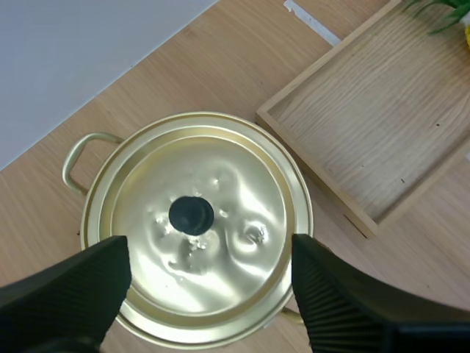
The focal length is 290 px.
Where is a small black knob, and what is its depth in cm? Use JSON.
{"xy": [192, 213], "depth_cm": 18.3}
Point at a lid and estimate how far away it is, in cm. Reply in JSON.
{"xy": [206, 195], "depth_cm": 21.1}
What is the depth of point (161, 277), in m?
0.203
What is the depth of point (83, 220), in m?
0.213
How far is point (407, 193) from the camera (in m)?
0.258
